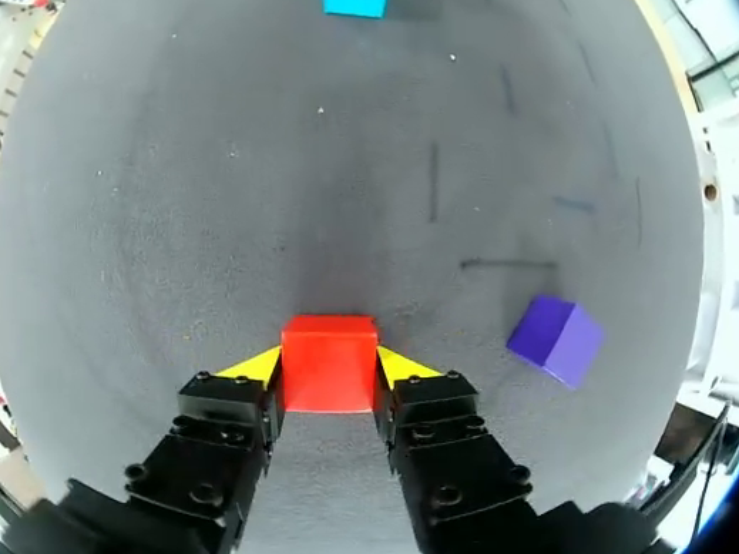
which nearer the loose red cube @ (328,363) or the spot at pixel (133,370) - The loose red cube @ (328,363)
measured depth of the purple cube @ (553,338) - 105 mm
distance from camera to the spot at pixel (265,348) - 122 mm
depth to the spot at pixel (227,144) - 112 mm
